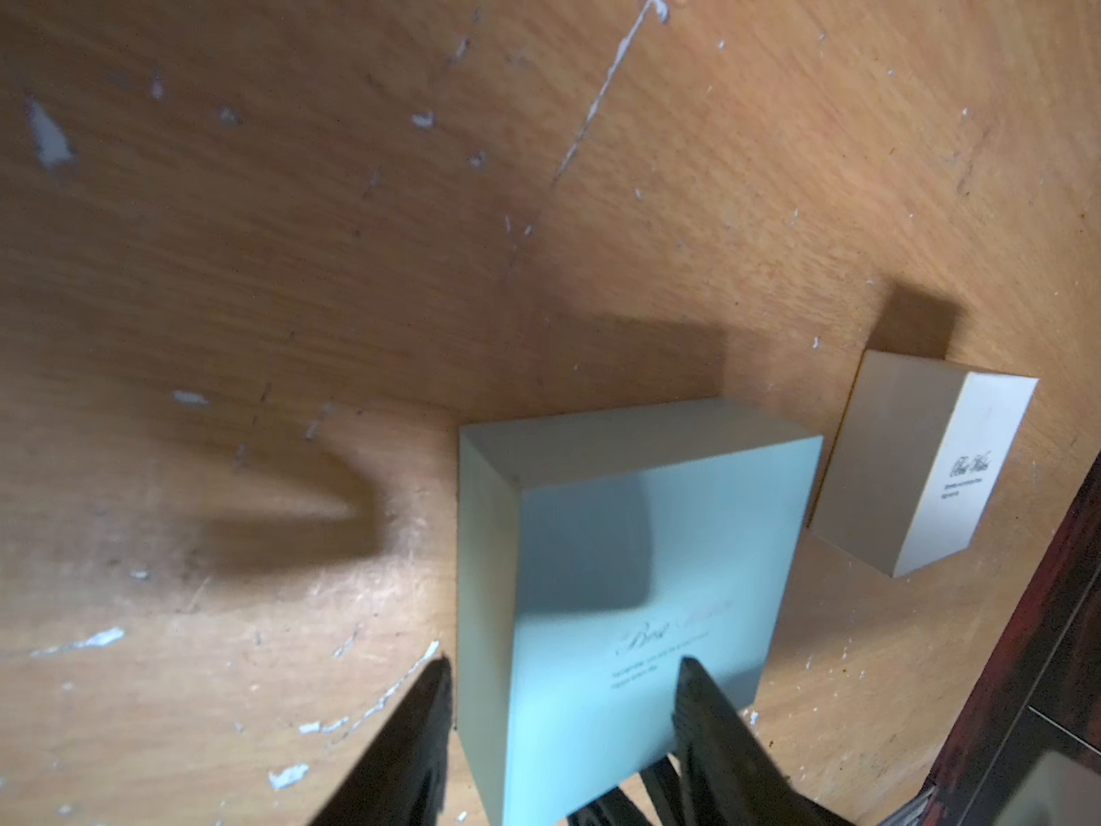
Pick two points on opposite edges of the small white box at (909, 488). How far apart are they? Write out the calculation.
Real size ≈ 8.1 cm
Edges: (882, 570), (951, 363)
Size in the image = √((951 - 882)² + (570 - 363)²) = 218 px
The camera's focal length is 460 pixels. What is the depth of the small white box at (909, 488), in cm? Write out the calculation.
Depth = focal length × real size / size in the image = 460 × 8.1 / 218 = 17.1 cm
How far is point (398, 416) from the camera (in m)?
0.10
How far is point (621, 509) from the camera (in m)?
0.10
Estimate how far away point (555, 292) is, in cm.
11.3
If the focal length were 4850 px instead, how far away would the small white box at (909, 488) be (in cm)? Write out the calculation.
Depth = focal length × real size / size in the image = 4850 × 8.1 / 218 = 180.2 cm
